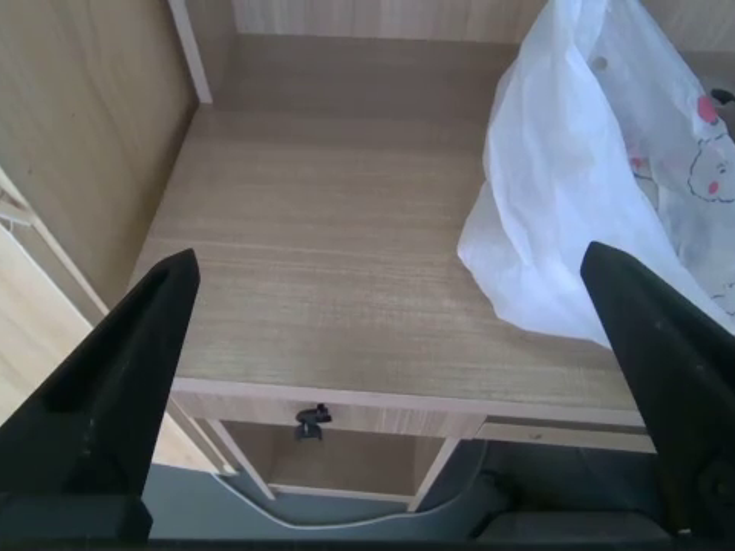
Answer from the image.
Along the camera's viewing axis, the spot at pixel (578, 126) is 36.9 centimetres out.
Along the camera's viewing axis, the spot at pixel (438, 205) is 48.7 centimetres out.
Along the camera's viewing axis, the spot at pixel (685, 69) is 48.4 centimetres out.
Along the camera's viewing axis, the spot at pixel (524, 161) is 40.0 centimetres out.
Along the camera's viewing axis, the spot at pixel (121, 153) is 44.9 centimetres out.
